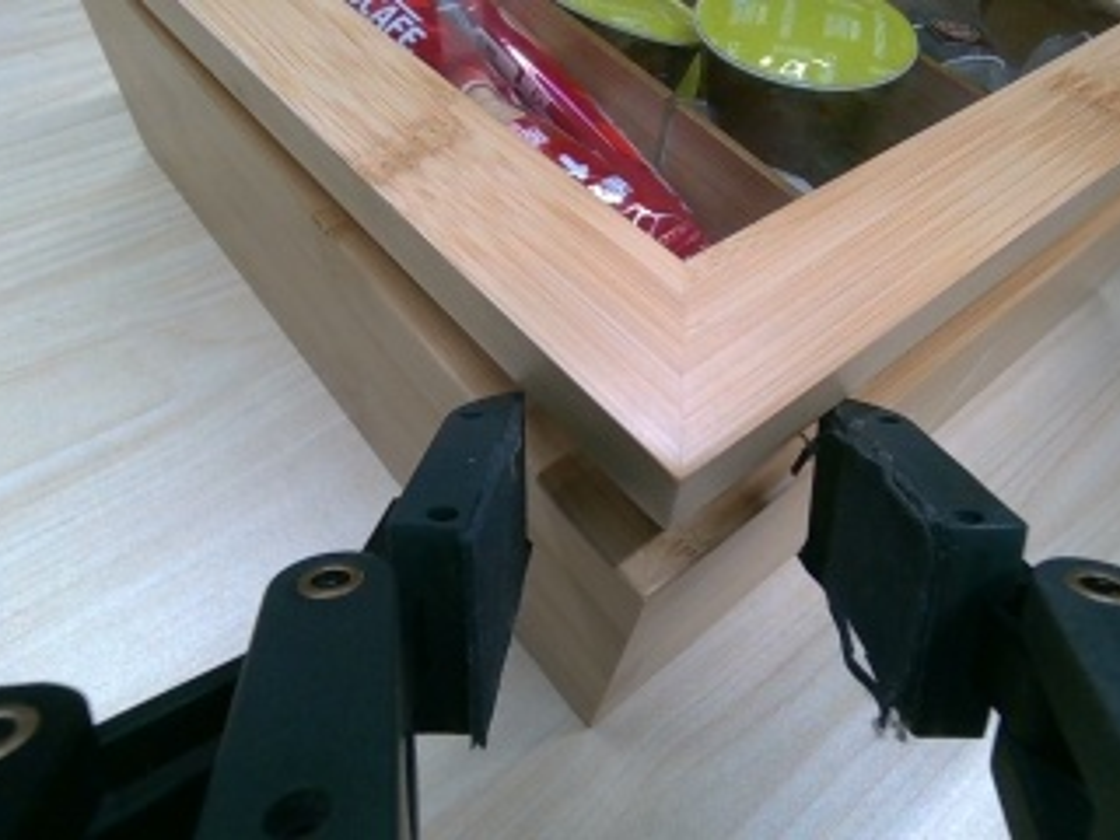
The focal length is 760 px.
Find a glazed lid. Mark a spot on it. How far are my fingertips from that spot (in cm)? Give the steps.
Where the fingertips would meet: pixel (673, 470), depth ≈ 11.4 cm
Glazed lid: pixel (817, 43), depth ≈ 17.3 cm
Ahead = object depth - fingertip depth = 17.3 - 11.4 = 5.9 cm
Right of the fingertips ≈ 3.8 cm
Down from the fingertips ≈ -9.3 cm
Distance = sqrt(ahead^2 + right^2 + down^2) = sqrt(5.9^2 + 3.8^2 + (-9.3)^2) = 11.7 cm
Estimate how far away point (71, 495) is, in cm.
17.7
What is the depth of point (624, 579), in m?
0.101
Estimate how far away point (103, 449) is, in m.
0.184
